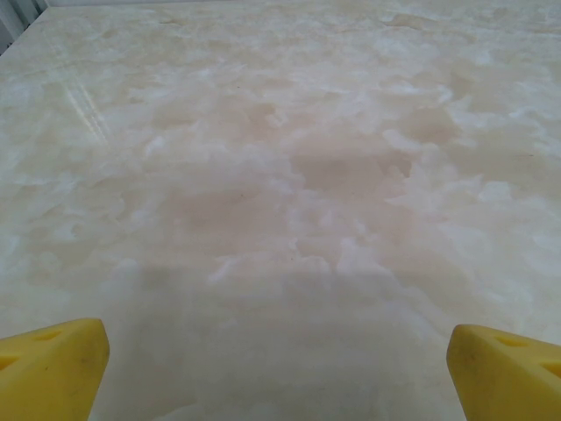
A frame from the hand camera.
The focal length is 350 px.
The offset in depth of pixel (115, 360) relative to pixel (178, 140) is -8.2 cm.
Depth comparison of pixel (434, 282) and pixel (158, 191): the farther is pixel (158, 191).
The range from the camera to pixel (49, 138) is 23.6 cm.
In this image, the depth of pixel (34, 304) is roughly 16.3 cm.
